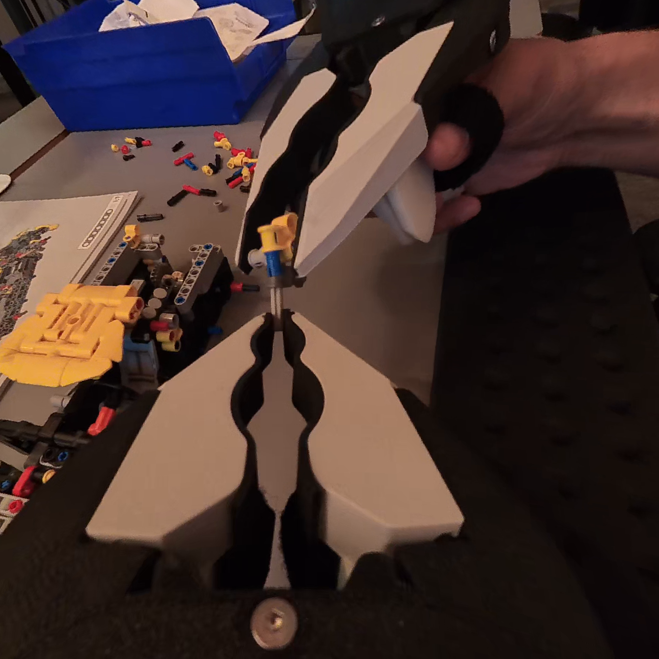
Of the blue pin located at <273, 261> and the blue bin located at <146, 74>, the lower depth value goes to the blue pin.
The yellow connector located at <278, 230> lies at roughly 13 cm from the camera.
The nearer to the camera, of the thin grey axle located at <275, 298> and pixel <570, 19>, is the thin grey axle located at <275, 298>.
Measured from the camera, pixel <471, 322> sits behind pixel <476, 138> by 6 cm.
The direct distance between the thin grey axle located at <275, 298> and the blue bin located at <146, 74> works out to 44 cm.
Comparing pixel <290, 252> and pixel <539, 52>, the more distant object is pixel <539, 52>.
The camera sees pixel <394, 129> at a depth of 13 cm.
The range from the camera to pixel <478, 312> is 22 cm.
